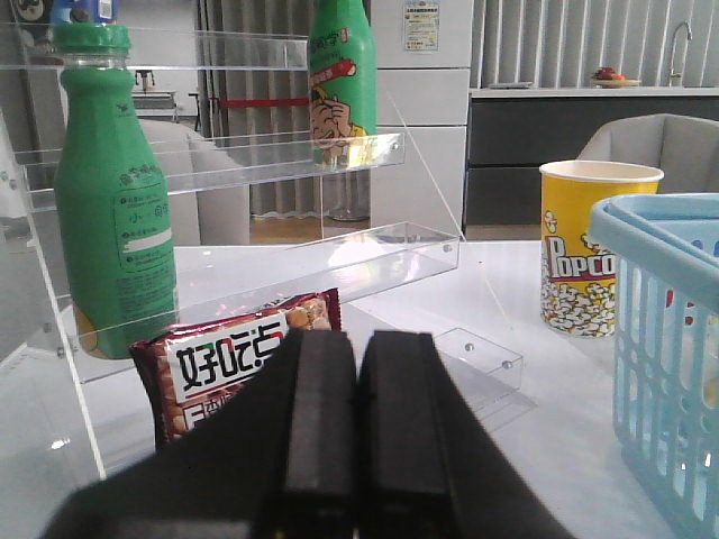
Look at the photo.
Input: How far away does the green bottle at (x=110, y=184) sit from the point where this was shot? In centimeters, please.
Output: 32.3
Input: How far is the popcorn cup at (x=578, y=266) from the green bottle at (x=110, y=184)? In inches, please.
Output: 17.8
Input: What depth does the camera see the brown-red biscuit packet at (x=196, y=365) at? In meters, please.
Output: 0.326
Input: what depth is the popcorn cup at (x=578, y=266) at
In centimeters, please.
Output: 57.4
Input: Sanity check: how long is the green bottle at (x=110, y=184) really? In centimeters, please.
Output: 19.6
